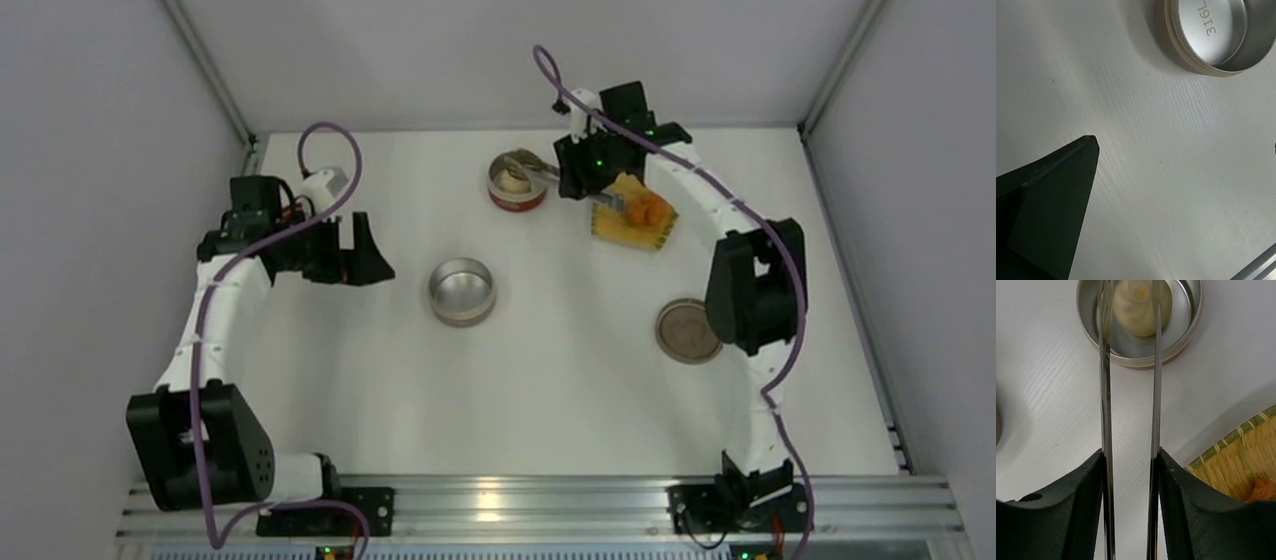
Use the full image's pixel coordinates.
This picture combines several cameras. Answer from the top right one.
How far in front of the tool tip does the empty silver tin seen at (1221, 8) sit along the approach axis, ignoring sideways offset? Approx. 202 mm
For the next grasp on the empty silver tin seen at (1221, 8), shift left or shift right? Right
